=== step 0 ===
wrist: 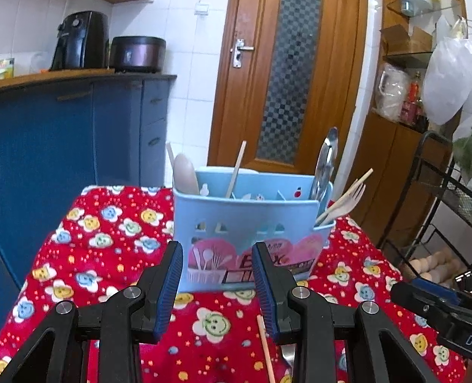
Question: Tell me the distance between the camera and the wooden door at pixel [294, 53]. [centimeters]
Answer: about 118.1 cm

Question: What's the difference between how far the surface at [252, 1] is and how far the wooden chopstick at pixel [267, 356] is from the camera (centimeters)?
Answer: about 84.1 cm

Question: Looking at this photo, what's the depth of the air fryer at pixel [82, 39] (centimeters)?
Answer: about 62.6 cm

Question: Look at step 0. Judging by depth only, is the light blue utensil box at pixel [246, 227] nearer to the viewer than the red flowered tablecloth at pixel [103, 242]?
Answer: yes

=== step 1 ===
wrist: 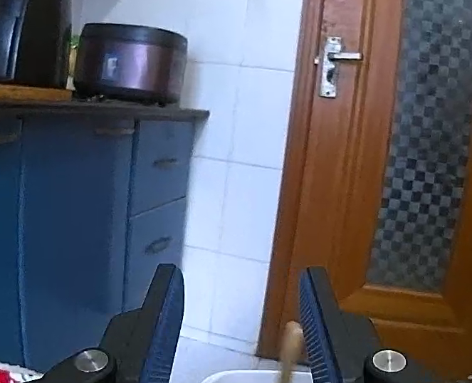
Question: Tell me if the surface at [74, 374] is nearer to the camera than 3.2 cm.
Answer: no

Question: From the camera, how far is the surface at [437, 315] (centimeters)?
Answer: about 125.4 cm

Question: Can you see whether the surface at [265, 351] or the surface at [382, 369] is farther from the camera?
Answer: the surface at [265, 351]

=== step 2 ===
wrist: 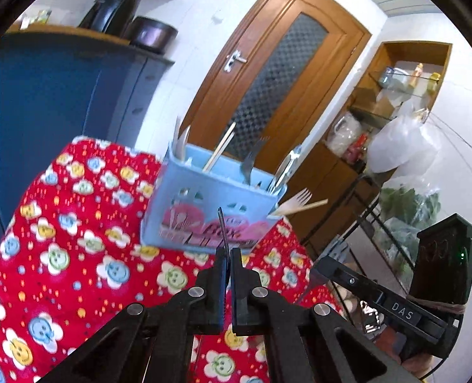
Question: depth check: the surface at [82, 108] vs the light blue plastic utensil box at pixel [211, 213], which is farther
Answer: the surface at [82, 108]

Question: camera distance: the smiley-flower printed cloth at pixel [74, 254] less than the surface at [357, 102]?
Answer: yes

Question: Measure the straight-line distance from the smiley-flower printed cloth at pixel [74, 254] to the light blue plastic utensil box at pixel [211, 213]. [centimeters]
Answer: about 17.9 cm

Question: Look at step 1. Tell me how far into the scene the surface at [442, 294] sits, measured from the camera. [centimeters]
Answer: about 124.4 cm

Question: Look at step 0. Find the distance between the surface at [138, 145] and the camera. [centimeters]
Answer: about 106.3 cm

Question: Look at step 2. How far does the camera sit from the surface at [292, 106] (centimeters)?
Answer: about 132.9 cm

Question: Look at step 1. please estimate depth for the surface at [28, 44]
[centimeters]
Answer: about 79.3 cm

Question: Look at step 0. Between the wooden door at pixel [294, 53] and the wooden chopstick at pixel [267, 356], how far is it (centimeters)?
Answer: about 142.7 cm

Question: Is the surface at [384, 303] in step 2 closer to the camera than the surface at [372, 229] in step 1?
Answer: yes

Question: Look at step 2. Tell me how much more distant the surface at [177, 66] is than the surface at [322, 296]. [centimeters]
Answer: about 81.0 cm

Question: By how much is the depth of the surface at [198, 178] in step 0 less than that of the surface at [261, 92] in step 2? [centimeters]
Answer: 101.4 cm

